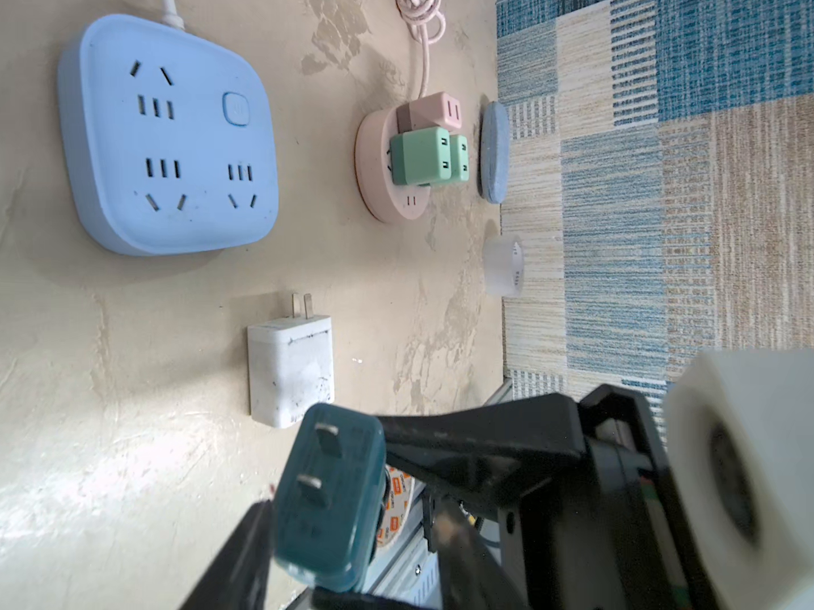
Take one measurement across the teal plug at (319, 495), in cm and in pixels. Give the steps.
Physical size ≈ 3.0 cm
Edge pixels: (276, 488), (380, 505)
Size in pixels = √((380 - 276)² + (505 - 488)²) = 105 px
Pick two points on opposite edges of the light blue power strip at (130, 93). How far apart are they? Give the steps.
Physical size ≈ 9.5 cm
Edge pixels: (57, 102), (259, 78)
Size in pixels = √((259 - 57)² + (102 - 78)²) = 203 px
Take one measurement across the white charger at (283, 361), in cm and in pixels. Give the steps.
Physical size ≈ 5.6 cm
Edge pixels: (247, 362), (333, 360)
Size in pixels = √((333 - 247)² + (362 - 360)²) = 86 px
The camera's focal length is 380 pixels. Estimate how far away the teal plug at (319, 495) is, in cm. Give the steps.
Depth = focal length · physical size / size in pixels = 380 · 3.0 / 105 = 10.9 cm
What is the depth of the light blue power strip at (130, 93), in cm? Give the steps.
Depth = focal length · physical size / size in pixels = 380 · 9.5 / 203 = 17.8 cm
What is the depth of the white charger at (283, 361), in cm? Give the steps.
Depth = focal length · physical size / size in pixels = 380 · 5.6 / 86 = 24.7 cm
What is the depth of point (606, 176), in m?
0.67
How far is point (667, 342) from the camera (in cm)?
62.5
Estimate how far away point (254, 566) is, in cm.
7.3
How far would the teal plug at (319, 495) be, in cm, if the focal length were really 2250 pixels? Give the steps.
Depth = focal length · physical size / size in pixels = 2250 · 3.0 / 105 = 64.3 cm
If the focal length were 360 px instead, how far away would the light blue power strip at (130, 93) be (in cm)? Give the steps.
Depth = focal length · physical size / size in pixels = 360 · 9.5 / 203 = 16.8 cm
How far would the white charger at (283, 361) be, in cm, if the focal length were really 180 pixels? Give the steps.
Depth = focal length · physical size / size in pixels = 180 · 5.6 / 86 = 11.7 cm
